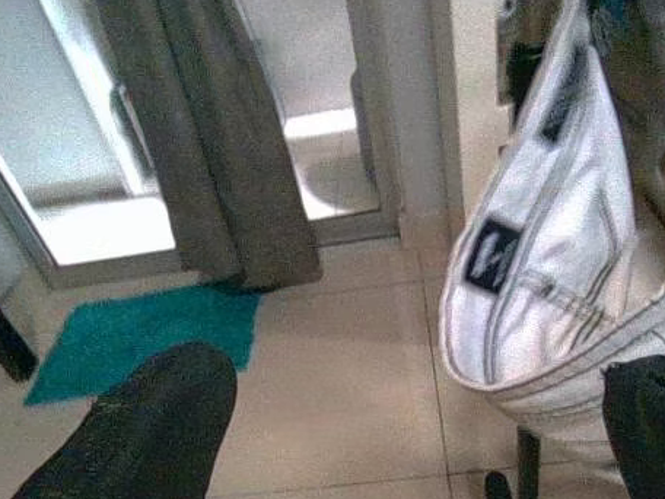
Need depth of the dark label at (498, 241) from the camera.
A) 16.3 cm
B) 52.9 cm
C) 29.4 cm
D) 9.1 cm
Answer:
C) 29.4 cm
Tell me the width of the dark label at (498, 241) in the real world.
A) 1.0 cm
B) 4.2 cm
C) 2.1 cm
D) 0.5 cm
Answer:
C) 2.1 cm
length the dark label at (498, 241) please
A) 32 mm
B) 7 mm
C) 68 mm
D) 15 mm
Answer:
A) 32 mm
